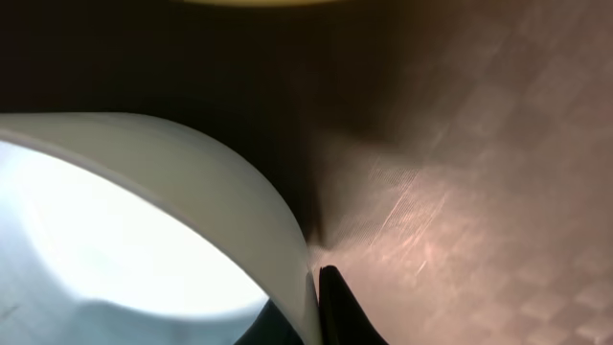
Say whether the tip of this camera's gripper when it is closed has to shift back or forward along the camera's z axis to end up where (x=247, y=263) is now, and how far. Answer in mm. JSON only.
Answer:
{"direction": "back", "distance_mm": 35}

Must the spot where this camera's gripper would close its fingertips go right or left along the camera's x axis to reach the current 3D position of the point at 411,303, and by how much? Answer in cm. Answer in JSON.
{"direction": "right", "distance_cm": 3.9}

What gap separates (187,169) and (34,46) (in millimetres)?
61

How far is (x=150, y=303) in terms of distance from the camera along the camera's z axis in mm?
120

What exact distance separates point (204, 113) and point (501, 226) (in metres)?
0.097

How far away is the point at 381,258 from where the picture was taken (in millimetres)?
106

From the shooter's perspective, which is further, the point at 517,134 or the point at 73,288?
the point at 73,288

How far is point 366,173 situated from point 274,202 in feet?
0.096

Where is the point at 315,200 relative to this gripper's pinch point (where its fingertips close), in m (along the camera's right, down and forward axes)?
(0.003, -0.025, 0.003)

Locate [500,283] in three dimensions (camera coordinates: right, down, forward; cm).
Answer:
(6.6, 3.8, 10.7)

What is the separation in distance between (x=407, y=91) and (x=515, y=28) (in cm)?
2.8

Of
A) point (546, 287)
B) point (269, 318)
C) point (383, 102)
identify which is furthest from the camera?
point (546, 287)

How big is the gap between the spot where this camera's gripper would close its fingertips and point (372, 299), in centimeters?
3.4

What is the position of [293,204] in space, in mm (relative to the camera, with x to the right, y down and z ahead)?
(-5, 10, 99)

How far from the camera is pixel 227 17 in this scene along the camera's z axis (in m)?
0.076

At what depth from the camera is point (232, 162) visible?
0.079 meters

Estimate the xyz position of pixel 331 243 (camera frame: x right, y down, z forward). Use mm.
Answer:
(8, 24, 105)

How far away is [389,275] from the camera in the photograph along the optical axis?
10.9 cm

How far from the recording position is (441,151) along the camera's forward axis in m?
0.088

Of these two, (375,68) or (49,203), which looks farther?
(49,203)

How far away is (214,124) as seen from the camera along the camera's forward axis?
8.9 centimetres

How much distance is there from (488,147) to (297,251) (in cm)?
6.0

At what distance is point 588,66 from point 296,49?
0.235 feet

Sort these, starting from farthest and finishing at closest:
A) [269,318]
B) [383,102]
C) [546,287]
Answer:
[546,287] → [383,102] → [269,318]

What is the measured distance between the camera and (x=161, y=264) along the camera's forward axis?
0.365ft

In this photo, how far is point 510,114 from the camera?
82 millimetres
